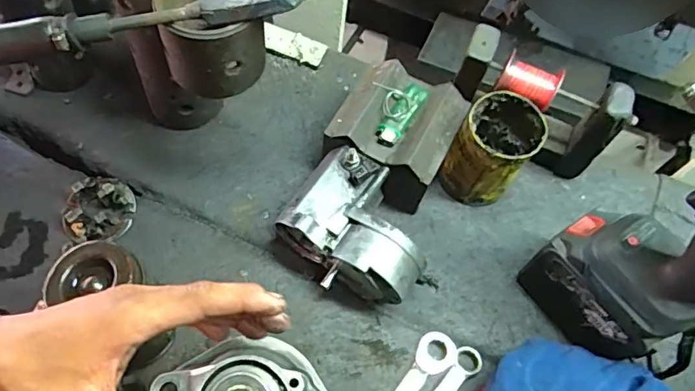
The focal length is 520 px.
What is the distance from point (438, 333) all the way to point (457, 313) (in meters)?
0.03

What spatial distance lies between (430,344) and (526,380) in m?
0.10

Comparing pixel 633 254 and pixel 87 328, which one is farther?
pixel 633 254

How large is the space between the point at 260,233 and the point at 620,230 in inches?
13.29

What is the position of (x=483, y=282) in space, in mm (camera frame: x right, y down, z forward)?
(139, 90, 565)

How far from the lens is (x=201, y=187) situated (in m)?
0.58

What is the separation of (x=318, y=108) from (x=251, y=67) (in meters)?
0.21

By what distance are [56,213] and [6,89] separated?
194mm

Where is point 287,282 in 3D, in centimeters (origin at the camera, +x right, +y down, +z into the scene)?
(-6.4, 9.1, 54.8)

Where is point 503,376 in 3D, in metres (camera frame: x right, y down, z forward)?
(0.130, 0.151, 0.462)

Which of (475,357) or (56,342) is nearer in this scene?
(56,342)

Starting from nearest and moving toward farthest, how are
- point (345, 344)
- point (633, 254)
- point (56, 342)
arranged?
1. point (56, 342)
2. point (633, 254)
3. point (345, 344)

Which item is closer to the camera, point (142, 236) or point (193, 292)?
point (193, 292)

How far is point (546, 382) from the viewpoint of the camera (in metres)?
0.46

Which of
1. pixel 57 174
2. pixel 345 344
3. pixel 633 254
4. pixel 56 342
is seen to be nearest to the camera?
pixel 56 342

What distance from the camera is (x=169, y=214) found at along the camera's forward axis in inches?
22.66

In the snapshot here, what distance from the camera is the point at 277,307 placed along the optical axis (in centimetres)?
30.3

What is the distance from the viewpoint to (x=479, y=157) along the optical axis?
513 millimetres

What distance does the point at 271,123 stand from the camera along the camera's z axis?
635 mm

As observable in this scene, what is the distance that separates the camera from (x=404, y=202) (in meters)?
0.58

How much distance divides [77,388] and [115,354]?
2.5cm

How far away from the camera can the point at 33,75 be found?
0.59 metres

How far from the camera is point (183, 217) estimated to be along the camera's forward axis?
22.61 inches
